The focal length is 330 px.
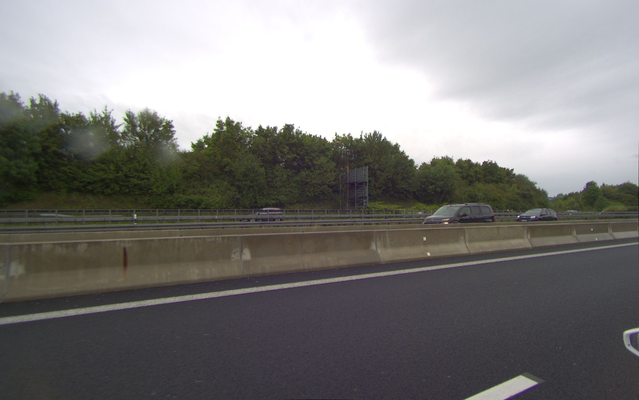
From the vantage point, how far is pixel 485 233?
1077 cm

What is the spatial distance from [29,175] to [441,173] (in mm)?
58794

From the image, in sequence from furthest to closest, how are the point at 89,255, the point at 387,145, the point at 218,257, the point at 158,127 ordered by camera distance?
1. the point at 387,145
2. the point at 158,127
3. the point at 218,257
4. the point at 89,255

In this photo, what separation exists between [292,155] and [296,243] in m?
45.6

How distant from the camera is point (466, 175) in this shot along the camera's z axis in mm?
78360

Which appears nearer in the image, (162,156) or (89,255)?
(89,255)

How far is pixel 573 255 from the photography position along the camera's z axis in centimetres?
969

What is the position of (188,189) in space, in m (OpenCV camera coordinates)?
(-16.71, -1.55, 40.91)

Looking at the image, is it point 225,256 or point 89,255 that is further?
point 225,256

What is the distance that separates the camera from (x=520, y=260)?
340 inches

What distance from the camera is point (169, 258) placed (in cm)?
595

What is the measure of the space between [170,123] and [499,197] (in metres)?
67.6

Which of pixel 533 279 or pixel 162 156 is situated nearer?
pixel 533 279

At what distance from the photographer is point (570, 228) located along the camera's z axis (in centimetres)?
1375

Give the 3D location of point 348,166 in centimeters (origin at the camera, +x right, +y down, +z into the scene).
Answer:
(470, -598, 5690)

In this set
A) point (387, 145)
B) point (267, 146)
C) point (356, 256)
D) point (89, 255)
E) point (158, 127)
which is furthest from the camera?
point (387, 145)

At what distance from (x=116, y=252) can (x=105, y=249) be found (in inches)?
7.2

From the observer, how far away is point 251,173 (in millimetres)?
43659

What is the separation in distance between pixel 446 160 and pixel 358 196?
121ft

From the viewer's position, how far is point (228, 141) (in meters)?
48.8

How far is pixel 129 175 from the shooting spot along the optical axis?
37211 millimetres

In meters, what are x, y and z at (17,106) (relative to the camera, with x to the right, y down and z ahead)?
(-33.58, -10.22, 36.19)

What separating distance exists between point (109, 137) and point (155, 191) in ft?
40.8
